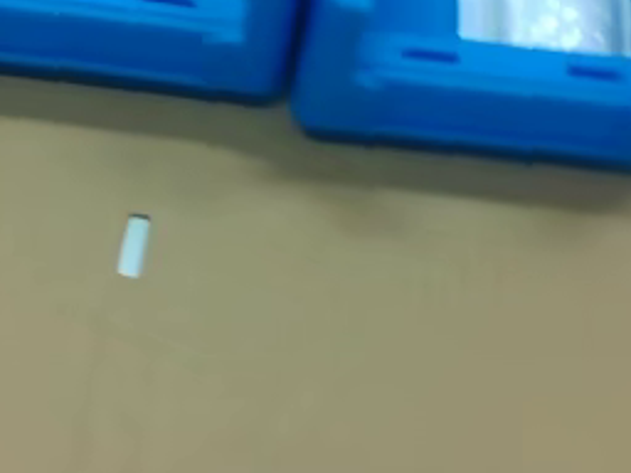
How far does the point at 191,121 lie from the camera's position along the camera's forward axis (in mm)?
585

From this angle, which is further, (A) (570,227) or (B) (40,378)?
(A) (570,227)

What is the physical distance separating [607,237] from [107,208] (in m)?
0.188

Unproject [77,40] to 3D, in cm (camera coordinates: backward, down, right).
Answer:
(-55.1, -7.2, -8.7)

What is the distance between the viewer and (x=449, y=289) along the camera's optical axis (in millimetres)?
560

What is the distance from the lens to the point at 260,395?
0.526m

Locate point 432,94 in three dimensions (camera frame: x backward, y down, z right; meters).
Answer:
(-0.546, -0.051, 0.042)

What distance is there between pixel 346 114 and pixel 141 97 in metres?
0.084

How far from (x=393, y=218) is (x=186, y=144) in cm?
8.4

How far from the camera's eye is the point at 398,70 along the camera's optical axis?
53.7 centimetres

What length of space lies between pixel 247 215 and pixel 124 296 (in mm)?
58

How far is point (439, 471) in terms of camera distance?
0.520 m

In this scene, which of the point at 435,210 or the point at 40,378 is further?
the point at 435,210

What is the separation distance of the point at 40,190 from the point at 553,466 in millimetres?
206

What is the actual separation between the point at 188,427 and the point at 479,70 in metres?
0.161

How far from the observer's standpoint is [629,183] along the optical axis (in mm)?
597

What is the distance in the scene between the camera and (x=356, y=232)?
1.862ft

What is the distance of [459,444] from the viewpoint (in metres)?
0.526

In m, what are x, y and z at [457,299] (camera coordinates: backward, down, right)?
(-0.558, 0.022, 0.051)

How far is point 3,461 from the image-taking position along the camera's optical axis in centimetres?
50.0
